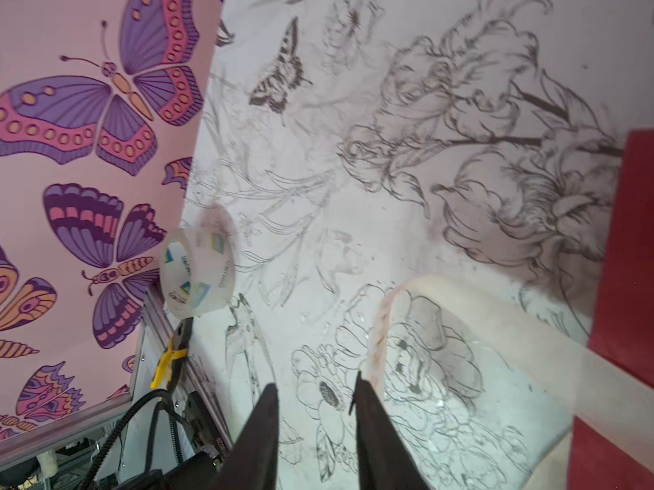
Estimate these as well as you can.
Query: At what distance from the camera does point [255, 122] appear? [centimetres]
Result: 30.0 centimetres
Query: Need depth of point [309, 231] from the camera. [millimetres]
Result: 262 millimetres
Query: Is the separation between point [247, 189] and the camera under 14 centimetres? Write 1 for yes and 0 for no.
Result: 0
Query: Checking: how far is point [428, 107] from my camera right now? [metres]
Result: 0.189 metres
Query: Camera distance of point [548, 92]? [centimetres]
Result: 15.0 centimetres
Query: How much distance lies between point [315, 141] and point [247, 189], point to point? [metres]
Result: 0.107 metres
